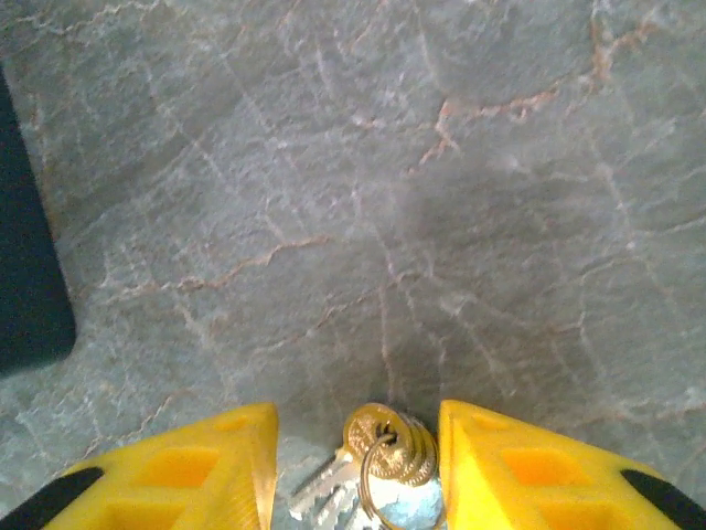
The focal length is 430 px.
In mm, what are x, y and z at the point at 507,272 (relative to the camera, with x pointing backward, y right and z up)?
(-87, 30, -2)

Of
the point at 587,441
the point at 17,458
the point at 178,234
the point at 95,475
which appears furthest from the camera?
the point at 17,458

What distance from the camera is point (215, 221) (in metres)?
0.104

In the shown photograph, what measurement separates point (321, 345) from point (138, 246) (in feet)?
0.180

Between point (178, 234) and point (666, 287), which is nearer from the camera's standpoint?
point (666, 287)

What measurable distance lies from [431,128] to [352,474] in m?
0.079

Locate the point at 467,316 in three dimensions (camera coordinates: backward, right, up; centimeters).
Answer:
(-9.0, 2.3, -1.1)

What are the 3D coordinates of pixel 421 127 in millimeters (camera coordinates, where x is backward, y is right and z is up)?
(-89, 13, 28)

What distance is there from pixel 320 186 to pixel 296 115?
17 millimetres

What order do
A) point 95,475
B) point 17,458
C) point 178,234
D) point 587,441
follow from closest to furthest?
point 95,475 → point 587,441 → point 178,234 → point 17,458

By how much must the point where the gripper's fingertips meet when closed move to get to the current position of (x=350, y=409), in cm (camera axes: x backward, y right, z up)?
(-0.5, -0.2, 0.1)

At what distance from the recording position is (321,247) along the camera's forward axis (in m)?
0.097

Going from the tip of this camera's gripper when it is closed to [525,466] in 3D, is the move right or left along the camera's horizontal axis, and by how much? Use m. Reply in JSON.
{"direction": "right", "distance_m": 0.028}

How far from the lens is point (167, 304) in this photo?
11.0cm

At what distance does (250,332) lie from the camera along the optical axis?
104 millimetres

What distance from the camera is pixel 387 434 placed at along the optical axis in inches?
3.69

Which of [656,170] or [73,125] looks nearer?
[656,170]

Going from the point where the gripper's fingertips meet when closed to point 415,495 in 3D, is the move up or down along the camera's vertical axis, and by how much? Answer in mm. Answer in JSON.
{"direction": "down", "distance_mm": 17}

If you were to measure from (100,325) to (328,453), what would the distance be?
0.070m

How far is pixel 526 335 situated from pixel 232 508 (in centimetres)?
6.2

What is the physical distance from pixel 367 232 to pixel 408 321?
0.070ft

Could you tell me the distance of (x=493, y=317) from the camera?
0.088 metres

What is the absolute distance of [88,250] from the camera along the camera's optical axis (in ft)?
0.379

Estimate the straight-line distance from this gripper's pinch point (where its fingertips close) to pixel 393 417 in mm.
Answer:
7

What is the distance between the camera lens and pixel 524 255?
0.086 m

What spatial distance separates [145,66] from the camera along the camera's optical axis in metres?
0.106

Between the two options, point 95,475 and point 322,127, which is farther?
point 322,127
